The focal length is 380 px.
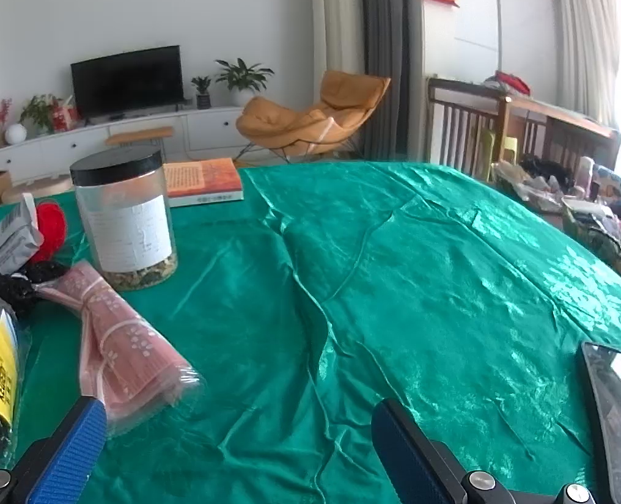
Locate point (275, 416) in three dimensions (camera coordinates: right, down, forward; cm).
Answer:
(-1.8, 9.6, 20.8)

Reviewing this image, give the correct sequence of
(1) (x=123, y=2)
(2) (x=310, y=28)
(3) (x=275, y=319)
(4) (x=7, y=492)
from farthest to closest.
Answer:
(2) (x=310, y=28) > (1) (x=123, y=2) > (3) (x=275, y=319) > (4) (x=7, y=492)

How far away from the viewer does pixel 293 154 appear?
79.27 inches

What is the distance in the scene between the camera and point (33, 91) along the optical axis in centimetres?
219.6

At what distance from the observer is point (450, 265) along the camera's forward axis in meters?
0.390

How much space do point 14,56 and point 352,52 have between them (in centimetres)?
259.7

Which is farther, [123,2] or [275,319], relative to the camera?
[123,2]

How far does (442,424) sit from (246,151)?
2377 mm

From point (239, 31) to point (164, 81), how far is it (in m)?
0.702

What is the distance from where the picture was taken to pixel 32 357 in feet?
0.727

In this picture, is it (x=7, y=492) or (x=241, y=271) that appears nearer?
(x=7, y=492)

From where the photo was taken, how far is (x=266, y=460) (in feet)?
0.592

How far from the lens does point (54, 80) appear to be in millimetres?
2231

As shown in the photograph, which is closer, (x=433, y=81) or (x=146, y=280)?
(x=146, y=280)

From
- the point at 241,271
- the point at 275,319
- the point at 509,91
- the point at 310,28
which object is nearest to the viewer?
the point at 275,319

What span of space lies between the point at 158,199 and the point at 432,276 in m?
0.267

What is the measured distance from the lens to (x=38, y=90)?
2.211m

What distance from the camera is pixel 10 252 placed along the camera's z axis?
24.6 centimetres

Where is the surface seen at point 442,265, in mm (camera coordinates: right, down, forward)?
(141, 11, 389)

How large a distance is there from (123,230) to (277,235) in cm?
17.9

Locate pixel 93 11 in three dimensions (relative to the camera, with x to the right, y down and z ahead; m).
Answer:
(-1.481, -1.897, 2.114)

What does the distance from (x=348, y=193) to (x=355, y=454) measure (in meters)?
0.427

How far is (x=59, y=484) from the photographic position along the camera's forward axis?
0.060 m
